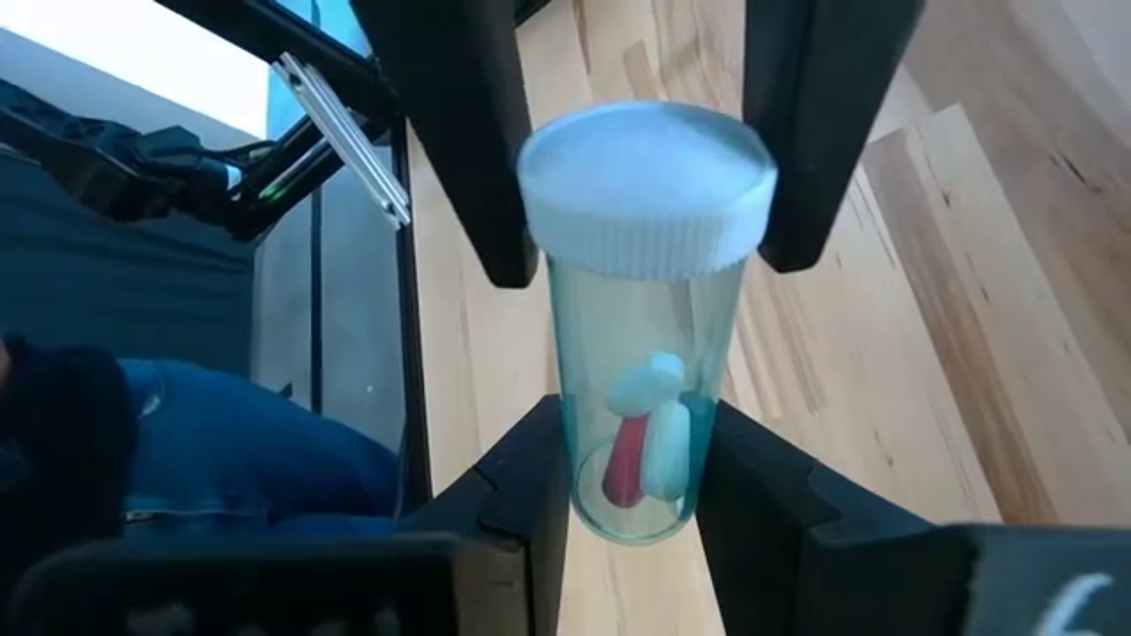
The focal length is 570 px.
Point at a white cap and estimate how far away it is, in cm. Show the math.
Pixel: (645, 174)
Endpoints: (520, 181), (770, 198)
Size in the image = √((770 - 520)² + (198 - 181)²) = 251 px
True size ≈ 2.7 cm
Distance from the camera = focal length × true size / size in the image = 570 × 2.7 / 251 = 6.1 cm
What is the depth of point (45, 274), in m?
1.820
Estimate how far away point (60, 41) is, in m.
2.040
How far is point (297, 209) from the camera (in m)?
2.303
